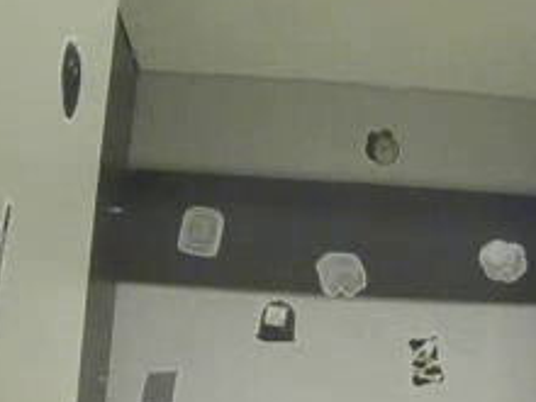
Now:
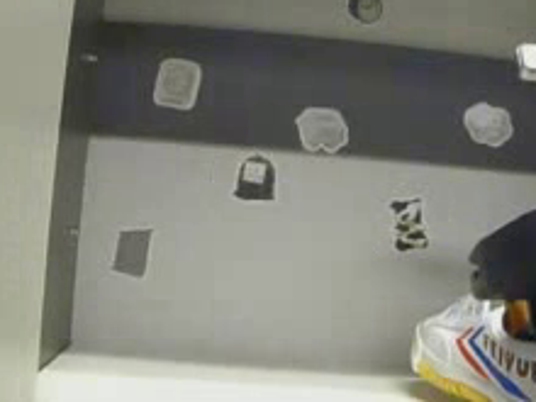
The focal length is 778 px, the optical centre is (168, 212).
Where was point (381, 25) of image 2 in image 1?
[397, 166]
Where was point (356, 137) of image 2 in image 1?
[374, 280]
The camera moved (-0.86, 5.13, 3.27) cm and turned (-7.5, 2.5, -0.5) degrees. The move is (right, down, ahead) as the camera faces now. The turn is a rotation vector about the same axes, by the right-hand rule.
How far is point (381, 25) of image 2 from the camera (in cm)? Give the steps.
Same point in image 1: (397, 166)
Lens distortion: too large to triangulate
Depth by eye ~ 69.1 cm
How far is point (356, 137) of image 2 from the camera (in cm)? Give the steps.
Same point in image 1: (374, 280)
Lens distortion: too large to triangulate
Depth by eye ~ 69.1 cm
